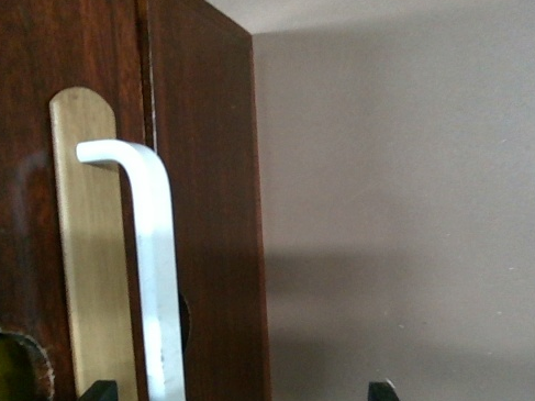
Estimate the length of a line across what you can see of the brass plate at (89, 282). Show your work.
True size ~ 2.3 cm
Edge pixels: (67, 298), (129, 293)
Size in pixels = sqrt((129 - 67)**2 + (298 - 293)**2) = 62 px
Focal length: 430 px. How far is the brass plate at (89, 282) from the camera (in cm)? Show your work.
Distance = focal length * true size / size in pixels = 430 * 2.3 / 62 = 16.0 cm
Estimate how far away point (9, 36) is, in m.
0.129
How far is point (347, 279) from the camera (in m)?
0.276
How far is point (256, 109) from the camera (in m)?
0.288
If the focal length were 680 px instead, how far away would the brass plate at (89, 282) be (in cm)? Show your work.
Distance = focal length * true size / size in pixels = 680 * 2.3 / 62 = 25.2 cm
